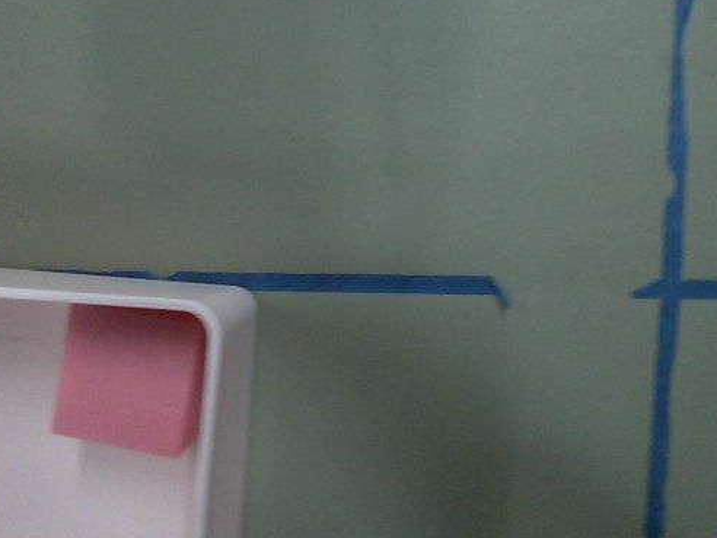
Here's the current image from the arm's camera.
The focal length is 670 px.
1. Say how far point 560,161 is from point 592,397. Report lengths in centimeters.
12.2
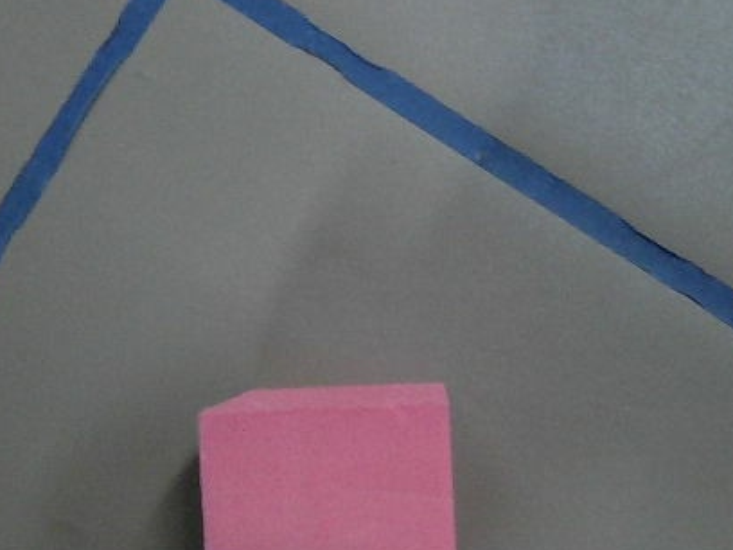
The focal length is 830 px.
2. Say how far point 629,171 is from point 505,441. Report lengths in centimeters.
8.9
